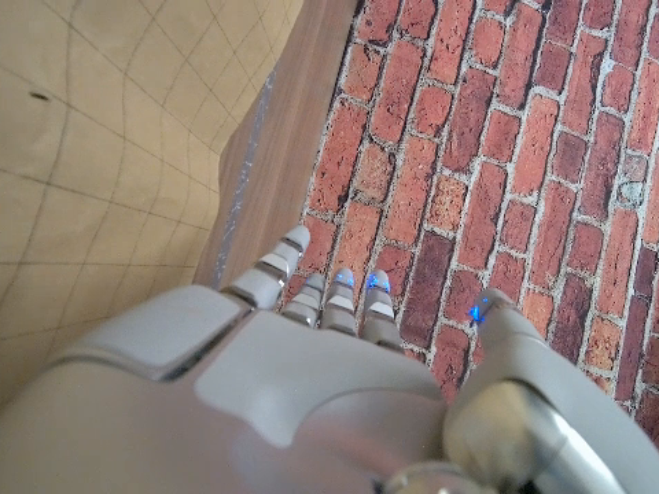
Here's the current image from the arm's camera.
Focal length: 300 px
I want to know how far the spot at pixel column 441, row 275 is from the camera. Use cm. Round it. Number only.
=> 51
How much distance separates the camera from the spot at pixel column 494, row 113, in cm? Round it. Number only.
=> 53
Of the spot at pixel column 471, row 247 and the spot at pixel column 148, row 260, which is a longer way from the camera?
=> spot at pixel column 471, row 247
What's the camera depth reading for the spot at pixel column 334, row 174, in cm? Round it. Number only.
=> 54
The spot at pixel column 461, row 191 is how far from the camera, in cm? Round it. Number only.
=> 52
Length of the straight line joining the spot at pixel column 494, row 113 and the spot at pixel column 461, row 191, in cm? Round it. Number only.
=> 15
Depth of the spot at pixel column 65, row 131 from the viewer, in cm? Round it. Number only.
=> 12
